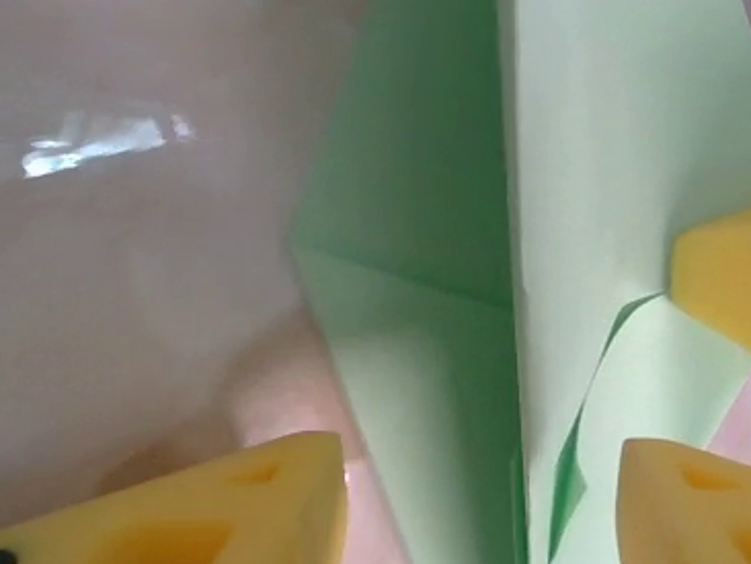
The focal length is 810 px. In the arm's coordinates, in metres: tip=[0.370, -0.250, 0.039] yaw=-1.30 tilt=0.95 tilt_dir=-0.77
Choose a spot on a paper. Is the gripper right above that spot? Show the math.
Paper: pixel (479, 234)
Going straight down, the gripper lands at: (350, 429)
Gap right in the picture ≈ 0.025 m
Gap up in the picture ≈ 0.025 m
Picture right, in the arm's axes = (cos(yaw), sin(yaw)) = (cos(-1.30), sin(-1.30)) = (0.267, -0.964)
Picture up, in the arm's axes = (-sin(yaw), cos(yaw)) = (0.964, 0.267)
Move = gap right × picture right + gap up × picture up = 0.025 × (0.267, -0.964) + 0.025 × (0.964, 0.267) = (0.031, -0.017) m
New position = tip + move = (0.370, -0.250) + (0.031, -0.017) = (0.401, -0.267) m
Distance to move = √(0.031² + (-0.017)²) = 0.035 m
Lined up (within 0.02 m)? 0.035 ≥ 0.02, so no
